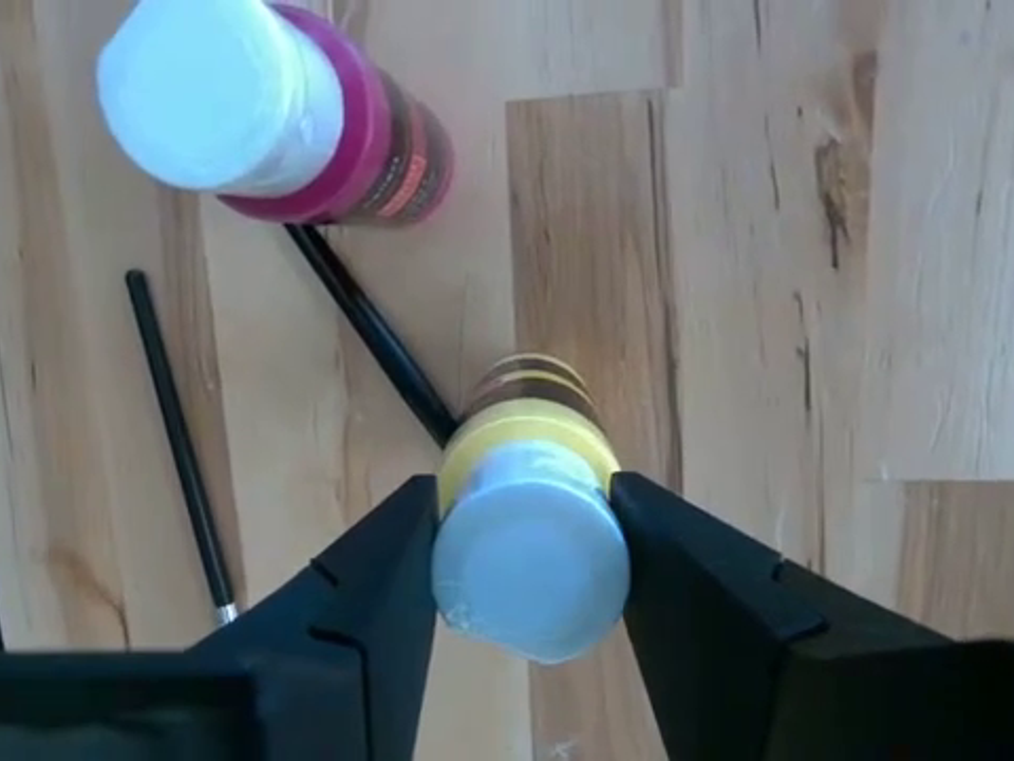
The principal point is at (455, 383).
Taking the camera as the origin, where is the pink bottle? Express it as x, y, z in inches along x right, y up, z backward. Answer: (-1.1, 1.3, -3.4)
